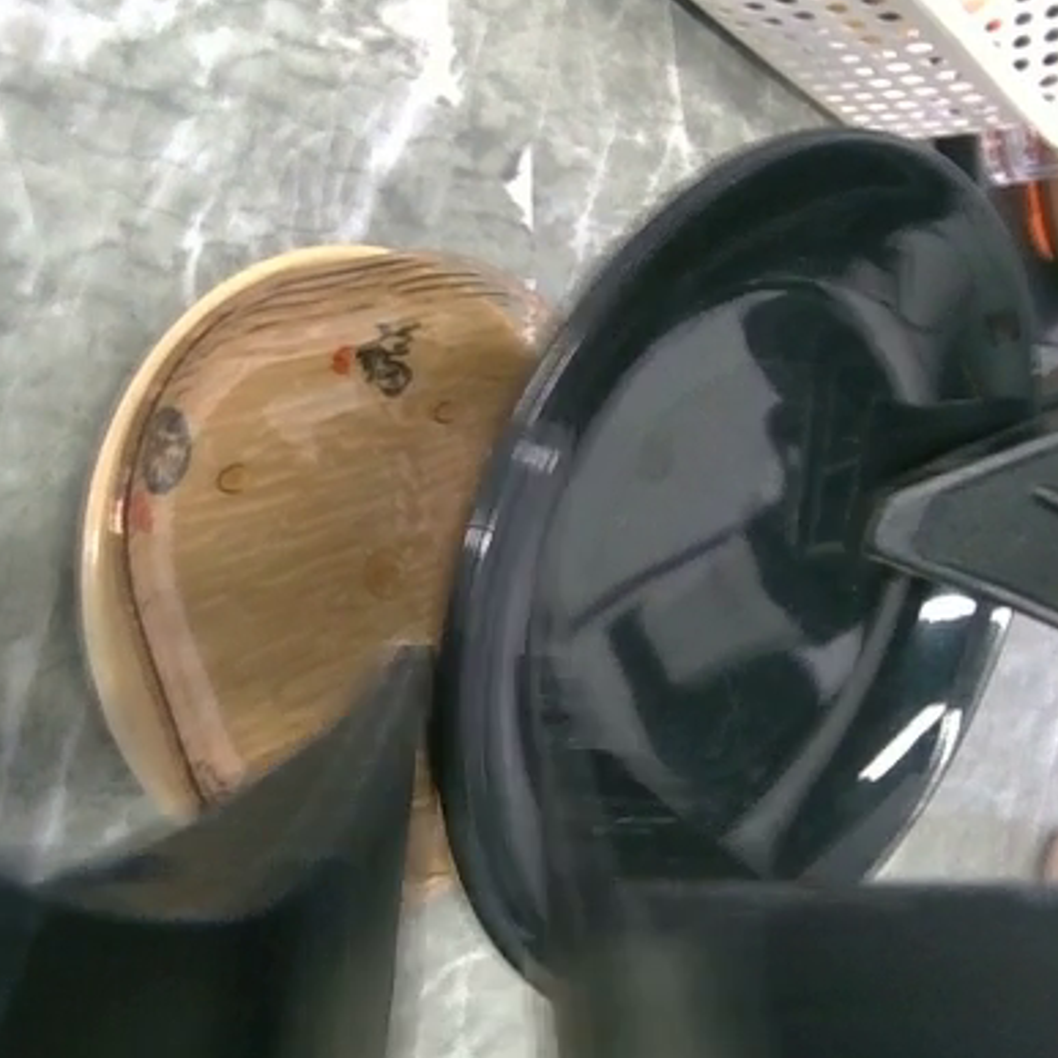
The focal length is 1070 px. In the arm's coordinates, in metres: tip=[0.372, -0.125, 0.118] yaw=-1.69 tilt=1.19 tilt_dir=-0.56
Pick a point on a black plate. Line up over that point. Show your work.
Black plate: pixel (673, 621)
Where the gripper would land: (478, 675)
Offset right in the image ≈ 0.053 m
Offset up in the image ≈ 0.009 m
Image right, in the arm's axes = (cos(yaw), sin(yaw)) = (cos(-1.69), sin(-1.69)) = (-0.119, -0.993)
Image up, in the arm's axes = (-sin(yaw), cos(yaw)) = (0.993, -0.119)
Move = offset right × image right + offset up × image up = 0.053 × (-0.119, -0.993) + 0.009 × (0.993, -0.119) = (0.003, -0.054) m
Target = tip + move = (0.372, -0.125) + (0.003, -0.054) = (0.375, -0.179) m
Length of the move = √(0.003² + (-0.054)²) = 0.054 m
Lined up before moving (within 0.02 m)? 0.054 ≥ 0.02, so no
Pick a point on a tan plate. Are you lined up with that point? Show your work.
Tan plate: pixel (302, 433)
Where the gripper would land: (478, 675)
Offset right in the image ≈ 0.037 m, after correcting for the viewing angle (in raw pixels, the point is left of the landing spot)
Offset up in the image ≈ 0.055 m
Image right, in the arm's axes = (cos(yaw), sin(yaw)) = (cos(-1.69), sin(-1.69)) = (-0.119, -0.993)
Image up, in the arm's axes = (-sin(yaw), cos(yaw)) = (0.993, -0.119)
Move = offset right × image right + offset up × image up = 0.037 × (-0.119, -0.993) + 0.055 × (0.993, -0.119) = (0.050, -0.043) m
Target = tip + move = (0.372, -0.125) + (0.050, -0.043) = (0.422, -0.168) m
Length of the move = √(0.050² + (-0.043)²) = 0.066 m
Lined up (within 0.02 m)? 0.066 ≥ 0.02, so no
